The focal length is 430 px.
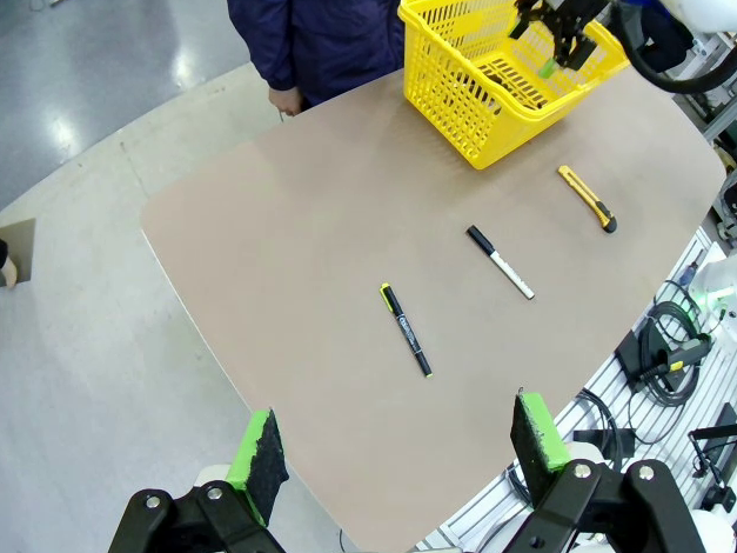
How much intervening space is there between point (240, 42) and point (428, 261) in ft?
6.142

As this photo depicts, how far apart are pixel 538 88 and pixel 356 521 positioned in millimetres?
799

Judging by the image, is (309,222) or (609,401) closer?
(309,222)

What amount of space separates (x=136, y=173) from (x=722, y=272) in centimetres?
199.7

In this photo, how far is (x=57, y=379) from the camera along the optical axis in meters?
1.210

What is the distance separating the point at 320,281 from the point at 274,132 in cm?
25.3

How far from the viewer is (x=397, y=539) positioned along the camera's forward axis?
45.7 centimetres

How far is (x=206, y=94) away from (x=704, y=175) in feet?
6.207

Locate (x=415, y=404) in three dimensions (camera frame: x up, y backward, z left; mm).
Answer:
(-161, -518, -59)

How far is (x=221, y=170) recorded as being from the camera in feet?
1.931

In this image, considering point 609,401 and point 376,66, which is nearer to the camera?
point 609,401

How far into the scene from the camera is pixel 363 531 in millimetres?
456

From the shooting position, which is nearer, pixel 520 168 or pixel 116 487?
pixel 520 168

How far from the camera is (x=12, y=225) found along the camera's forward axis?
1357 mm

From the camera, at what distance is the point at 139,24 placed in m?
1.851

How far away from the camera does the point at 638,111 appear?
2.606 feet

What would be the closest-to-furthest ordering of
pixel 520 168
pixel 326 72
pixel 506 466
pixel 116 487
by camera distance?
pixel 506 466
pixel 520 168
pixel 326 72
pixel 116 487

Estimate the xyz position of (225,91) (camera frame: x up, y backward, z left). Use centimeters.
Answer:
(84.0, -173.2, 64.8)

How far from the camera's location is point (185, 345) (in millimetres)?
1340

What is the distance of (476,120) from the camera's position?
0.551 meters

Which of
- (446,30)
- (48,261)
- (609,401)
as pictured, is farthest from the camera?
(48,261)

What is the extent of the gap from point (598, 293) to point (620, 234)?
0.441 ft

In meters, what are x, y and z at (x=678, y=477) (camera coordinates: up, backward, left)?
(-0.433, -0.673, -0.676)
